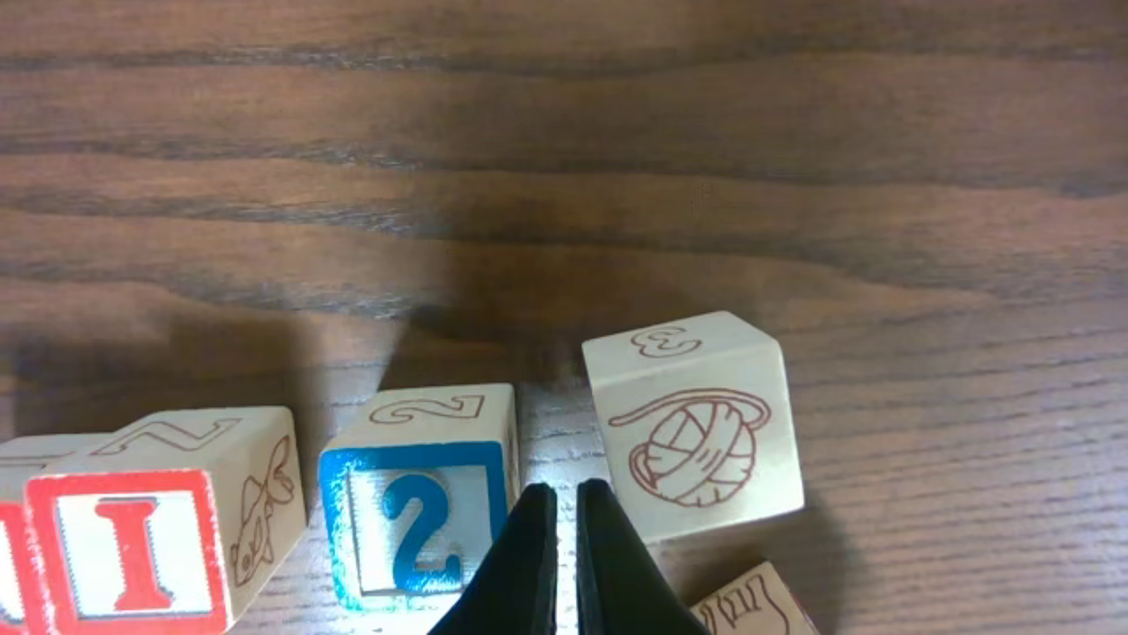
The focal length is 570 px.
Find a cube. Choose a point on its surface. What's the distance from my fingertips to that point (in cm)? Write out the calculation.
Where the fingertips would meet: at (557, 525), depth: about 9.5 cm
Cube: at (688, 376), depth: about 8.9 cm
Ahead = object depth - fingertip depth = 8.9 - 9.5 = -0.6 cm
Right of the fingertips: about 2.0 cm
Down from the fingertips: about -2.5 cm
Distance = sqrt(ahead^2 + right^2 + down^2) = sqrt((-0.6)^2 + 2.0^2 + (-2.5)^2) = 3.3 cm
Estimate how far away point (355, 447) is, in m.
0.090
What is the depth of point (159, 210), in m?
0.112
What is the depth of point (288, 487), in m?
0.116
